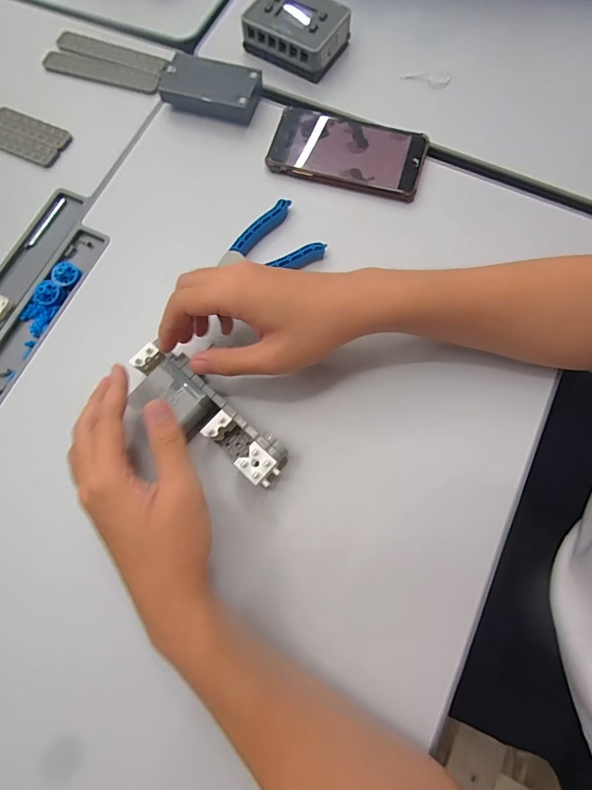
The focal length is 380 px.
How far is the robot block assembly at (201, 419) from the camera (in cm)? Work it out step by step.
Edges: (130, 364), (287, 459)
Real size across the line of sight ≈ 15.6 cm
Size in pixels = sqrt((287 - 130)^2 + (459 - 364)^2) = 184 px
Depth = focal length * real size / size in pixels = 380 * 15.6 / 184 = 32.2 cm
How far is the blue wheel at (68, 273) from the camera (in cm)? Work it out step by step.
Edges: (54, 266), (77, 282)
Real size across the line of sight ≈ 2.9 cm
Size in pixels = sqrt((77 - 54)^2 + (282 - 266)^2) = 28 px
Depth = focal length * real size / size in pixels = 380 * 2.9 / 28 = 39.4 cm
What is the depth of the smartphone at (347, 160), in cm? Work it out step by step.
Edges: (273, 137), (421, 171)
Real size across the line of sight ≈ 16.0 cm
Size in pixels = sqrt((421 - 273)^2 + (171 - 137)^2) = 152 px
Depth = focal length * real size / size in pixels = 380 * 16.0 / 152 = 40.0 cm
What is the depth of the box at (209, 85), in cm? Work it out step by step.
Edges: (160, 76), (259, 100)
Real size across the line of sight ≈ 11.2 cm
Size in pixels = sqrt((259 - 160)^2 + (100 - 76)^2) = 102 px
Depth = focal length * real size / size in pixels = 380 * 11.2 / 102 = 41.7 cm
